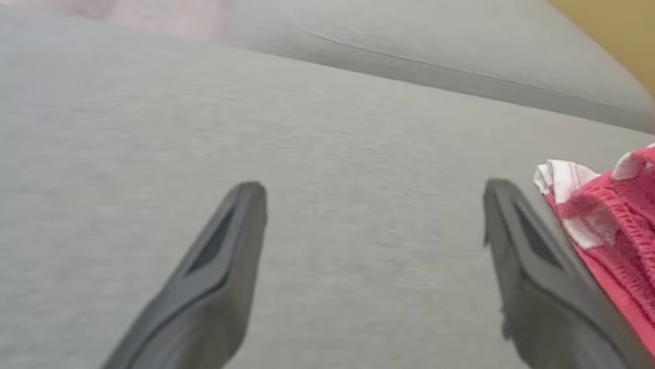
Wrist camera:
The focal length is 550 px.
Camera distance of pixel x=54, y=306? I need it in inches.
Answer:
Depth: 7.0 in.
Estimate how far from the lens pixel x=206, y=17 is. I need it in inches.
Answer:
I'd estimate 53.7 in.
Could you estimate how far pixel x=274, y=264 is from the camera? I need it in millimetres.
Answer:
Roughly 212 mm from the viewpoint.
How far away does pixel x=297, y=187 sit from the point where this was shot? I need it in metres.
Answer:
Its depth is about 0.253 m.
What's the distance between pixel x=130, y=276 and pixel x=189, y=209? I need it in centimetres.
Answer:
About 4.1 cm apart.
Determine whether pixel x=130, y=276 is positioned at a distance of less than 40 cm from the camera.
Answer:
yes
